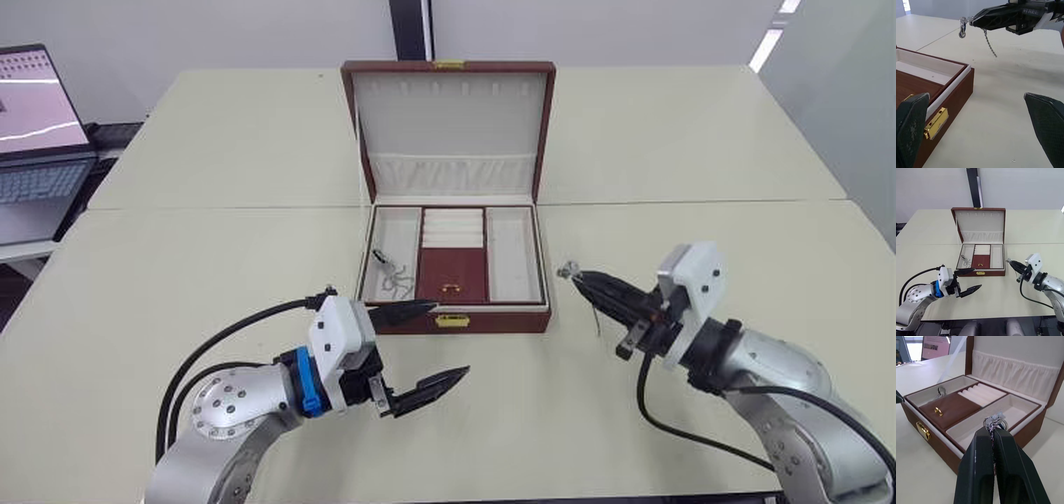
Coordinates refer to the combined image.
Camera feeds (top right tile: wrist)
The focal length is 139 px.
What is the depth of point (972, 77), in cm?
22.7
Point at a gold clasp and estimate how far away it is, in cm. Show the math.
Location: (936, 120)
Edge pixels: (925, 137), (947, 110)
Size in pixels = sqrt((947 - 925)**2 + (137 - 110)**2) = 35 px
Physical size ~ 3.7 cm
Distance from the camera = focal length * physical size / size in pixels = 139 * 3.7 / 35 = 14.7 cm
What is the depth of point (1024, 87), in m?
0.261
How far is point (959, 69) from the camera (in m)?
0.224
